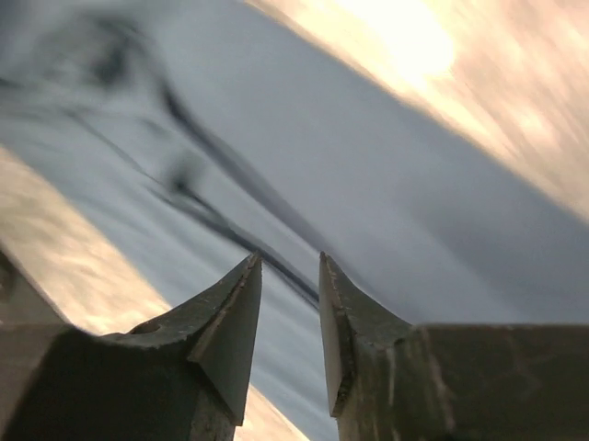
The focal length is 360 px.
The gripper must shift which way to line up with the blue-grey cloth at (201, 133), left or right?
Easy: left.
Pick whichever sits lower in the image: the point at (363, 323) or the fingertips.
In the image, the point at (363, 323) appears lower than the fingertips.
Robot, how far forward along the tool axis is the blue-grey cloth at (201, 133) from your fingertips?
That'd be 13.0 centimeters.
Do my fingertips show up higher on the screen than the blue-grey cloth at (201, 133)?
No.
